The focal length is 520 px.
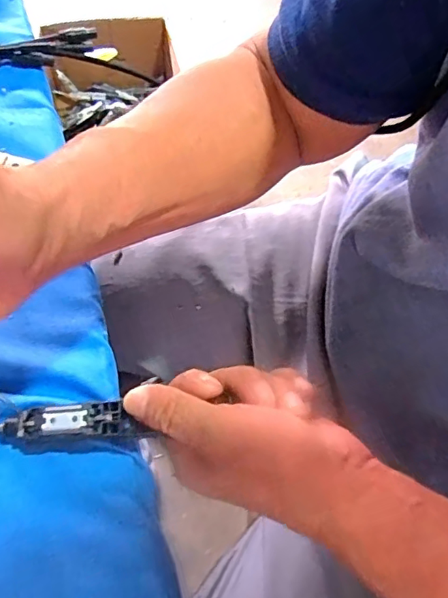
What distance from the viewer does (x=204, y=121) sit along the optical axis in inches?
10.73

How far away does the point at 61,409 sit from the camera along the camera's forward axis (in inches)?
11.13

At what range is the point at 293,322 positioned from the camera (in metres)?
0.428

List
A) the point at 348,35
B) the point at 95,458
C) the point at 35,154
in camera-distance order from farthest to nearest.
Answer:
the point at 35,154
the point at 95,458
the point at 348,35

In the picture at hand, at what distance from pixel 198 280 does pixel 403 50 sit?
24.8 cm

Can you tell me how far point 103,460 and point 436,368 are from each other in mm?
197

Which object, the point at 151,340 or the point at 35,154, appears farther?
the point at 151,340

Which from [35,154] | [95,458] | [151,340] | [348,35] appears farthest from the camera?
[151,340]

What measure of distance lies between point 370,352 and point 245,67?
7.74 inches

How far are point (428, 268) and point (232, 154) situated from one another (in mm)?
122

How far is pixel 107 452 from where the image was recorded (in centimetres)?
29.2

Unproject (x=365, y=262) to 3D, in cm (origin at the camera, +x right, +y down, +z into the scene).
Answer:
(9.0, -2.7, 34.9)

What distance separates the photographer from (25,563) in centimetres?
26.5

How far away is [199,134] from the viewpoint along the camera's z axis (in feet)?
0.874

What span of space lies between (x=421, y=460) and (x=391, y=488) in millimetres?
85

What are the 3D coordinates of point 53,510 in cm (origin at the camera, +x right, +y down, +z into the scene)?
(-9.0, 10.7, 27.6)

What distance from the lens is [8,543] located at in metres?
0.267

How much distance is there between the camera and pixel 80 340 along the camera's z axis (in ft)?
1.022

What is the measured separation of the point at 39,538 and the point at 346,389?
20.6 cm

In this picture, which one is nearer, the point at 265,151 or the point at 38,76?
the point at 265,151

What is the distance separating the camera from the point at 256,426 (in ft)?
0.839

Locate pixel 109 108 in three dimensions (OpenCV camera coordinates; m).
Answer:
(-0.270, -0.448, 1.139)
